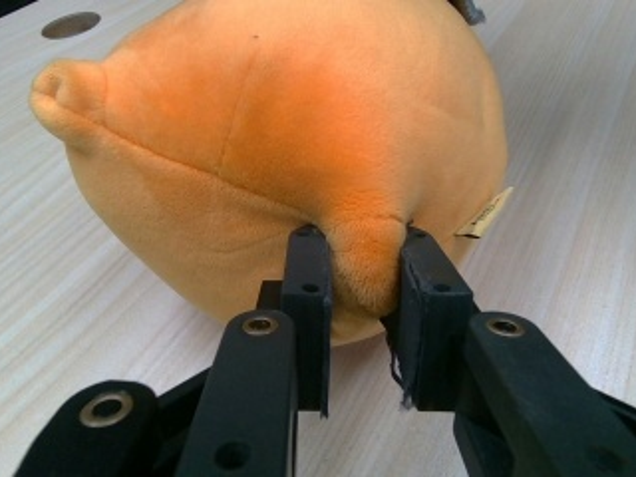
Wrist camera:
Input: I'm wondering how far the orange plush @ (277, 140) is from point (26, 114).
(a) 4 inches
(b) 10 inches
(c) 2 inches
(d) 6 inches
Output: b
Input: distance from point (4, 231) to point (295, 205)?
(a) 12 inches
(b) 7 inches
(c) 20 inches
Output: b
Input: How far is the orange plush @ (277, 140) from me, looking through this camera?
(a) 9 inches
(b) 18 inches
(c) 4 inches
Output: c
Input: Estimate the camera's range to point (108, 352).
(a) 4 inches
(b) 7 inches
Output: b
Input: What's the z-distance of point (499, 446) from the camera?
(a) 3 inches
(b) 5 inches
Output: a
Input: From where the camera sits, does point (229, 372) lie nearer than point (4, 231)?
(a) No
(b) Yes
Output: b
